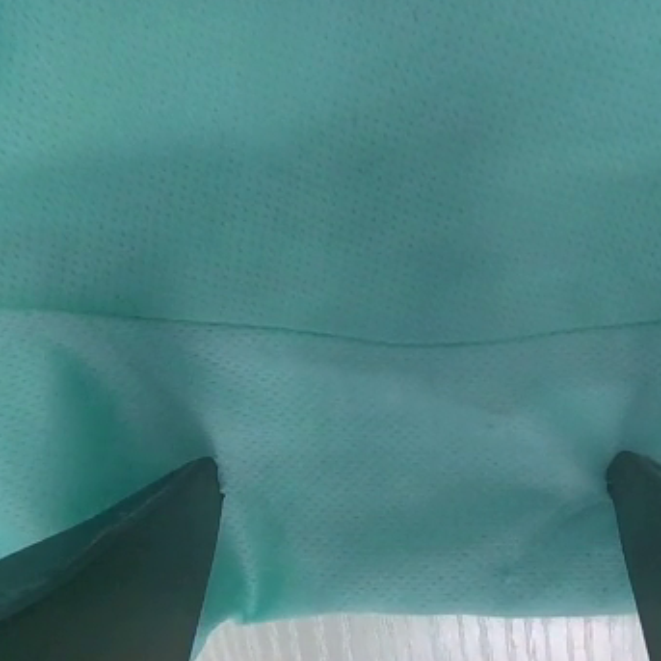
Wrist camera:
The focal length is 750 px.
How far into the scene is the teal cloth located at column 405, row 216, counting from the camera? around 12.5 cm
